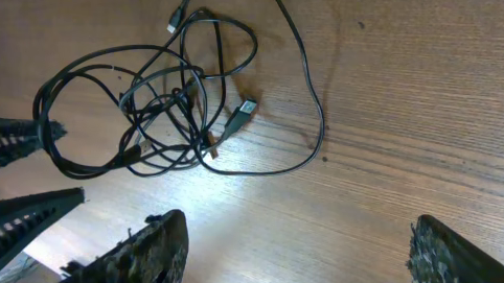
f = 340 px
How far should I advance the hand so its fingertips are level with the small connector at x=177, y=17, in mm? 266 millimeters
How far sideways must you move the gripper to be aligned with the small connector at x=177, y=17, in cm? left by 12.6 centimeters
